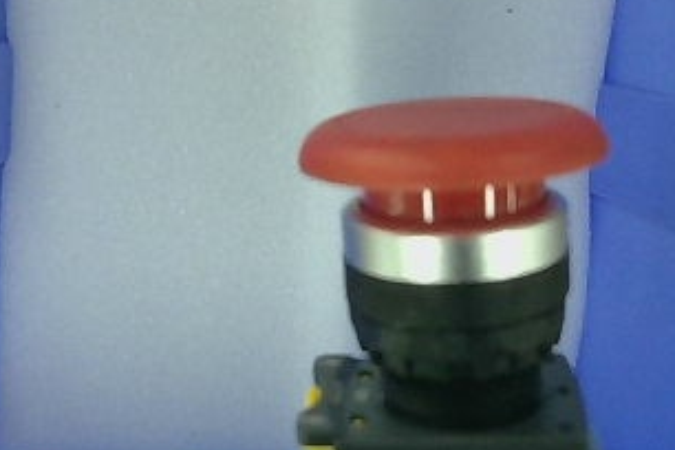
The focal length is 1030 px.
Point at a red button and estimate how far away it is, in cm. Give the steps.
Location: (442, 162)
Edge pixels: (305, 171), (607, 152)
Span in the image = √((607 - 305)² + (171 - 152)²) = 303 px
Physical span ≈ 4.1 cm
Depth = focal length · physical span / span in the image = 1030 · 4.1 / 303 = 13.9 cm
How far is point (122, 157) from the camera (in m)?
0.283
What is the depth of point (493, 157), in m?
0.130
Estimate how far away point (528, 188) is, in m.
0.136
